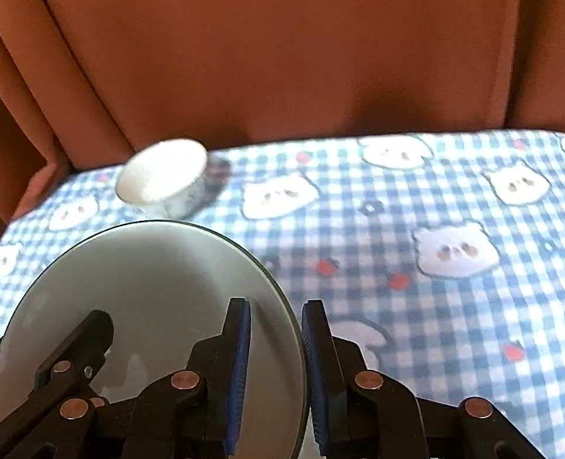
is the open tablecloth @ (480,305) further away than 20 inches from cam Nope.
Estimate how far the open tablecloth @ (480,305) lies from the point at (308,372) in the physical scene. Somewhere around 11.9 inches.
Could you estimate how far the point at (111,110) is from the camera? About 19.2 inches from the camera.
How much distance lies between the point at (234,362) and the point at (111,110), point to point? Somewhere around 20.6 inches.
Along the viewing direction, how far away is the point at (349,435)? Estimated at 2.5 inches.
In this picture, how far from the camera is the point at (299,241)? It's about 16.2 inches away.
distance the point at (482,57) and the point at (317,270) I'd say 14.1 inches.
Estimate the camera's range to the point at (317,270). It's about 15.0 inches away.
